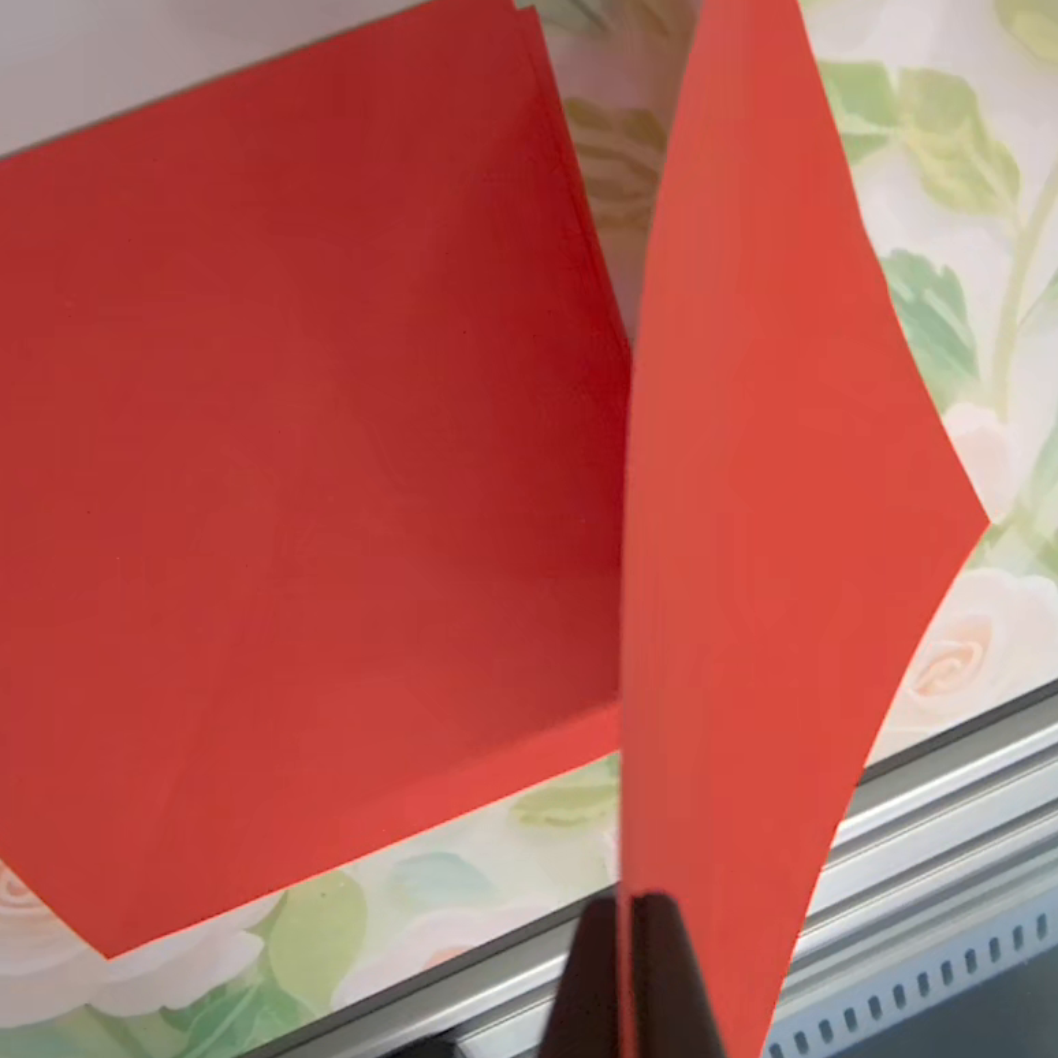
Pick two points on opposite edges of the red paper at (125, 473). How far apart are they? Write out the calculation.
Actual span ≈ 19.0 cm
Edge pixels: (6, 157), (281, 886)
Span in the image = √((281 - 6)² + (886 - 157)²) = 779 px
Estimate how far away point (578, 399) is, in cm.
22.0
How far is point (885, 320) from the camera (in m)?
0.208
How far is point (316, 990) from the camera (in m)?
0.287
